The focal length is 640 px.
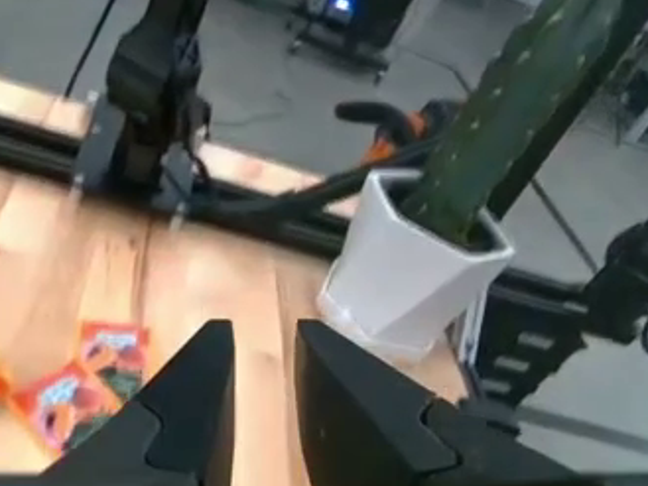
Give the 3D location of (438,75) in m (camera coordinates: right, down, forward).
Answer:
(0.779, -1.183, 4.716)

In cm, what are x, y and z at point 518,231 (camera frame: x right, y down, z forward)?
(88.2, -5.5, 316.7)

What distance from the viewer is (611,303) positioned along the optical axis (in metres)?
0.84

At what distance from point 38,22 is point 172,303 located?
2862 mm

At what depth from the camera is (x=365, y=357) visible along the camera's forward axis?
90mm

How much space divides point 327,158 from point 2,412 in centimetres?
262.3

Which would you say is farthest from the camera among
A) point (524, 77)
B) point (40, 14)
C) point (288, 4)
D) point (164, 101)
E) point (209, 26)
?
point (288, 4)

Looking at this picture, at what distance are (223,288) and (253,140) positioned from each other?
2268 millimetres

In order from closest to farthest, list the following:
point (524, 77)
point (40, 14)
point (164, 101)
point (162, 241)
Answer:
1. point (524, 77)
2. point (164, 101)
3. point (162, 241)
4. point (40, 14)

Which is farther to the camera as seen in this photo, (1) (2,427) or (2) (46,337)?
(2) (46,337)

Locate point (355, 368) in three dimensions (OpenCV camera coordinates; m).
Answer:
(0.004, 0.017, 0.086)

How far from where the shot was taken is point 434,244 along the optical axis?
1.809ft

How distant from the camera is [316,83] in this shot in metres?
3.68

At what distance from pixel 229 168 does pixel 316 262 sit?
172 mm

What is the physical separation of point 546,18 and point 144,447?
503 mm

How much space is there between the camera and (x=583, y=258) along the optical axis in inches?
126.72

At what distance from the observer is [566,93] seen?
1.701 ft

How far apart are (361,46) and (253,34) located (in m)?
0.71

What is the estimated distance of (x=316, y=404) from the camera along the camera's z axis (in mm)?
89

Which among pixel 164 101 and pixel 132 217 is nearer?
pixel 164 101

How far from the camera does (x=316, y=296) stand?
66.7 cm

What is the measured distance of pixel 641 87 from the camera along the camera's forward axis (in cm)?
527.0

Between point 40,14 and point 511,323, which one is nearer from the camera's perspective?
point 511,323
